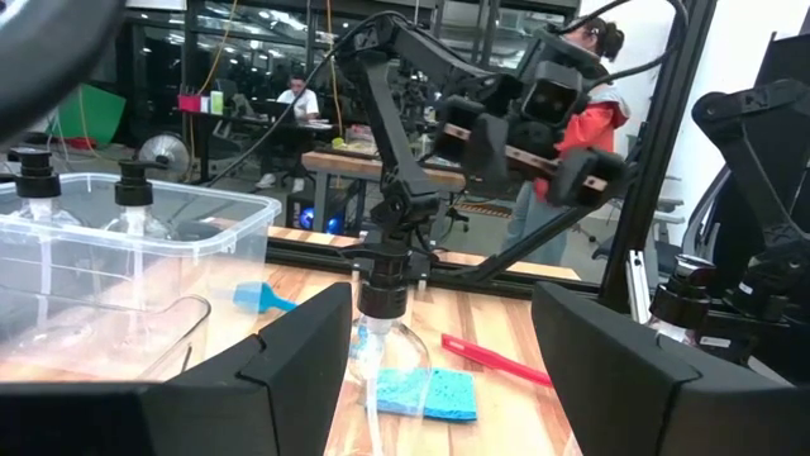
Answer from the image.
Which way, right or left in the camera view, would the black bottle cap at (38, 179) need to slide to close the horizontal gap with the sponge at (451, 394)? Return JSON.
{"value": "right"}
Imagine a barrier running down the right edge of the frame. Which would be nearer to it sideways, the sponge at (451, 394) or the black bottle cap at (38, 179)? Return JSON.
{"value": "the sponge"}
